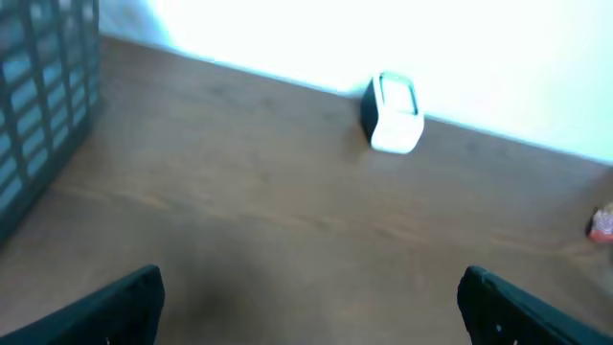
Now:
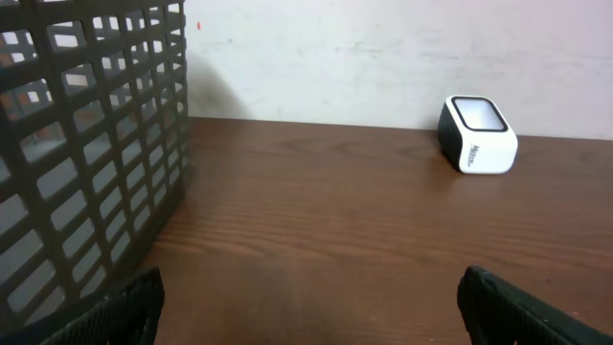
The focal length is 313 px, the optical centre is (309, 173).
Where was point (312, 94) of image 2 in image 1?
[247, 39]
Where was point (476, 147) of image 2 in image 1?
[388, 126]
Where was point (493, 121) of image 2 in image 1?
[408, 104]
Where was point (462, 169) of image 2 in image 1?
[373, 144]
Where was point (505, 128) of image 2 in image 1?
[416, 112]
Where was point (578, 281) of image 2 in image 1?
[433, 251]
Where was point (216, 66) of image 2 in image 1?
out of view
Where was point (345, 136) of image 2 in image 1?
[274, 91]
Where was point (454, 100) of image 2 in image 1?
[381, 77]
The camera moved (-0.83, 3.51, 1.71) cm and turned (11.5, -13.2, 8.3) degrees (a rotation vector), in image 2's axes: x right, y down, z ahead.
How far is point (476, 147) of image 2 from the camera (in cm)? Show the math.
Match in image 1: (388, 126)
Lens distortion: small
Corrected for the turn = (388, 126) rotated by (-11.5, 13.2, -8.3) degrees = (465, 171)
Shift in y = 171 - 147 = 24 px
Pixels from centre = 171 - 173 = -2 px
Depth = (focal length * move down - pixels from centre * move ahead) / shift = (313 * 3.51 - (-2) * 1.71) / 24 = (1098.63 - (-3.42)) / 24 = 1102.05 / 24 = 45.9 cm
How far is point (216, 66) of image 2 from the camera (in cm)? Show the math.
Match in image 1: out of view, so can't triangulate
Estimated depth: about 57.4 cm
